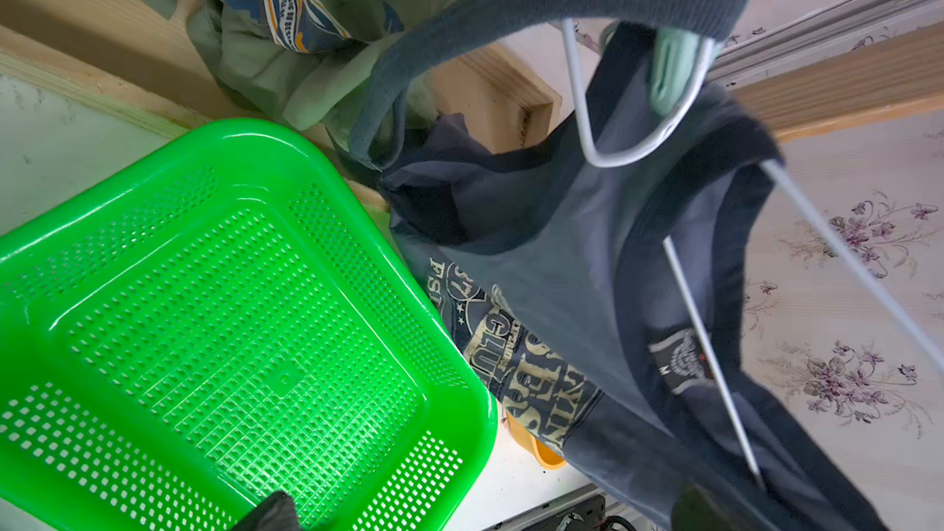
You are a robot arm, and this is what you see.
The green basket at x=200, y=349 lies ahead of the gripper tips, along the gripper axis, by 22.2 centimetres.
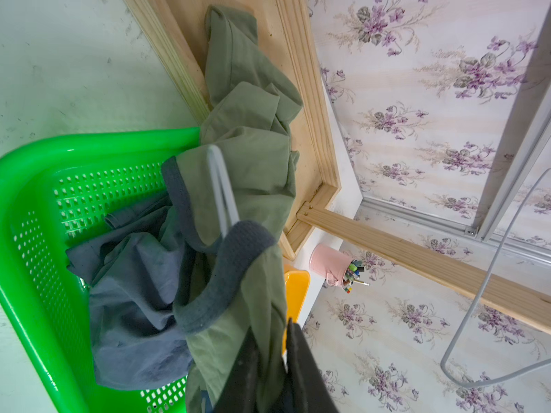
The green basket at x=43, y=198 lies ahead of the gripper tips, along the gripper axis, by 14.8 centimetres.
